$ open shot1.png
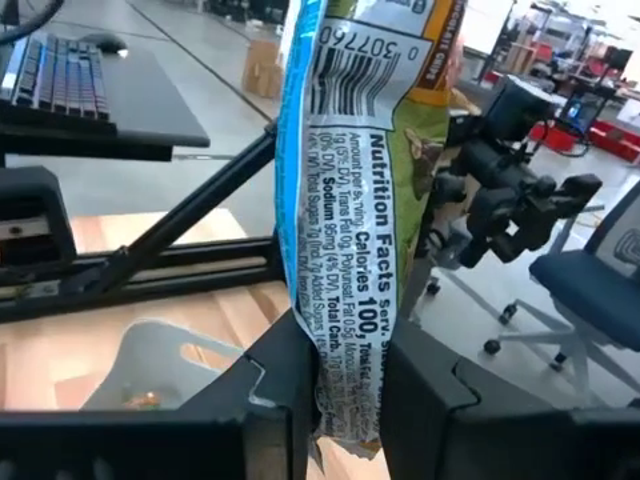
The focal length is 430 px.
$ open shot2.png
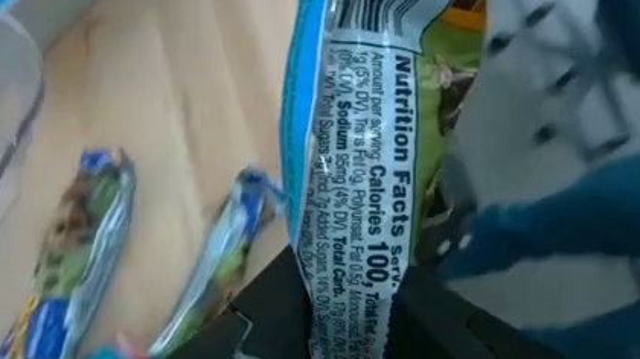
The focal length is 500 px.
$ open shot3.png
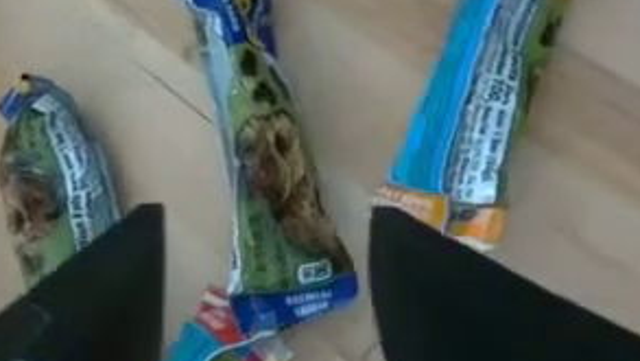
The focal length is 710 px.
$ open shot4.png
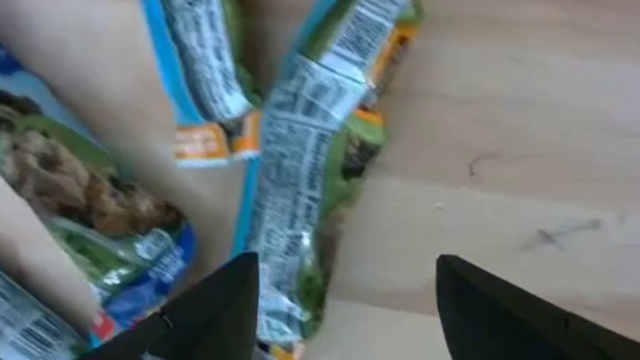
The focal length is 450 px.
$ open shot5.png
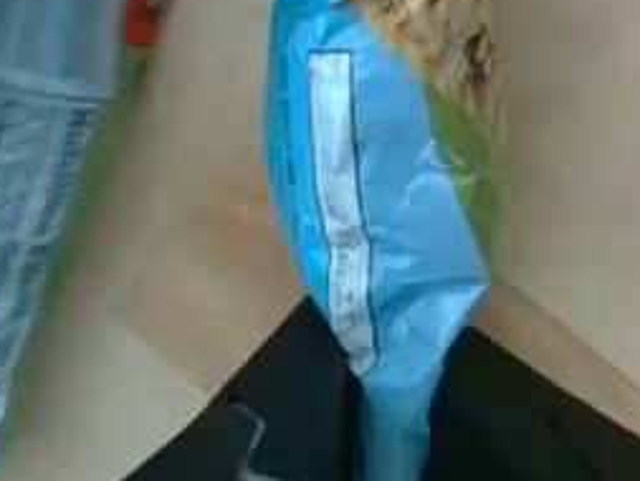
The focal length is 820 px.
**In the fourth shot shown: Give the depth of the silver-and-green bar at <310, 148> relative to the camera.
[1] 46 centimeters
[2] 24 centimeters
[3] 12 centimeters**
[3]

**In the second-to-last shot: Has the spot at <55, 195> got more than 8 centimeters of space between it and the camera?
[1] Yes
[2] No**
[1]

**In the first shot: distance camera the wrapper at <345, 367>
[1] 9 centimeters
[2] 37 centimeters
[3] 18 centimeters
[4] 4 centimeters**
[1]

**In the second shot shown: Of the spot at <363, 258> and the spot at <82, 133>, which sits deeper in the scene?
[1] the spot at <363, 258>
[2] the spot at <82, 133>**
[2]

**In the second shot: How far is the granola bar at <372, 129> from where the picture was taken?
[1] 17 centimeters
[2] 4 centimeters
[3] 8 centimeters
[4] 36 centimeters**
[3]

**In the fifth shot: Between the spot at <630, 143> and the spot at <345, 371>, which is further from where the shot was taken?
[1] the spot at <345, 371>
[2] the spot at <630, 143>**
[2]

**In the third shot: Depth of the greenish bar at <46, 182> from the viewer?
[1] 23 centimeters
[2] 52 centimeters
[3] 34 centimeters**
[1]

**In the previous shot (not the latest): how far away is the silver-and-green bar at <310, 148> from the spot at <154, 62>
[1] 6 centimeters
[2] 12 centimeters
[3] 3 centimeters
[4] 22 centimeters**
[1]

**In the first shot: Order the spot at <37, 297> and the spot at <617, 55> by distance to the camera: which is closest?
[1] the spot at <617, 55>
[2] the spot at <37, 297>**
[2]

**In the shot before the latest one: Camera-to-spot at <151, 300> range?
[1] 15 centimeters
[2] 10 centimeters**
[1]

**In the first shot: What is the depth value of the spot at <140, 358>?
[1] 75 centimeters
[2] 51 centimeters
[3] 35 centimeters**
[3]

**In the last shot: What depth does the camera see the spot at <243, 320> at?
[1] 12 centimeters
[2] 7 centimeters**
[1]

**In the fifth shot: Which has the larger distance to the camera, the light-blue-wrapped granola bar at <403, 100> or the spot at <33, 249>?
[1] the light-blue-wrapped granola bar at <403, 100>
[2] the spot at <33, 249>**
[2]

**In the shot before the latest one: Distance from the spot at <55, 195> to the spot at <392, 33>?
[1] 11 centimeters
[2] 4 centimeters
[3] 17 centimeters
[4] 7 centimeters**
[1]

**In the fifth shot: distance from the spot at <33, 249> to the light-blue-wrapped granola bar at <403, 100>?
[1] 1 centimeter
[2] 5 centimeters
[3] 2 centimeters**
[2]

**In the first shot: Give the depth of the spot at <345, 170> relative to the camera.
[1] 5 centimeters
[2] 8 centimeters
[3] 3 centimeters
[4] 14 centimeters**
[2]

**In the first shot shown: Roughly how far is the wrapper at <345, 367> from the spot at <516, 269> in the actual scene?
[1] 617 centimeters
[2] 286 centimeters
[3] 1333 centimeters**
[2]

